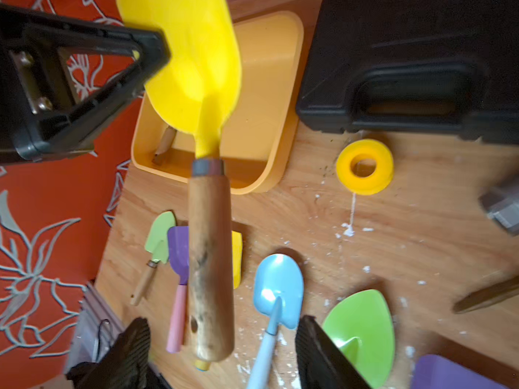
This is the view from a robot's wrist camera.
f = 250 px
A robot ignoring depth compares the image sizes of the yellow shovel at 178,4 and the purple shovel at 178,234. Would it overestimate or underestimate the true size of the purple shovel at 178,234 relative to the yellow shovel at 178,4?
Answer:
underestimate
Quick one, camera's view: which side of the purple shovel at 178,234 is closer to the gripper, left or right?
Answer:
right
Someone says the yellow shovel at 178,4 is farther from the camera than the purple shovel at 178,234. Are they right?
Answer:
no
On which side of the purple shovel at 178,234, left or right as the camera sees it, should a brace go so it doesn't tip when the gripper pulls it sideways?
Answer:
right
